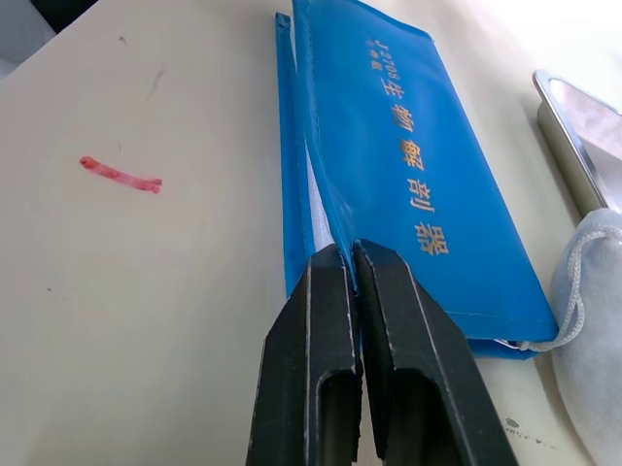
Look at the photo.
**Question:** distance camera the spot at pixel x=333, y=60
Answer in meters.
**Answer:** 0.159

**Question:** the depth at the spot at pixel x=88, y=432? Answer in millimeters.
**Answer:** 73

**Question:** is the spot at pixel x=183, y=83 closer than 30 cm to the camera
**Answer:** Yep.

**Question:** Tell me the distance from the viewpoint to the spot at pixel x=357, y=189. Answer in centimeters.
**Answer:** 12.3

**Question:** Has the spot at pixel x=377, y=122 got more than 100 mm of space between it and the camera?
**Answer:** Yep.

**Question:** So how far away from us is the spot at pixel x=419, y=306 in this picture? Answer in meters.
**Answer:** 0.067

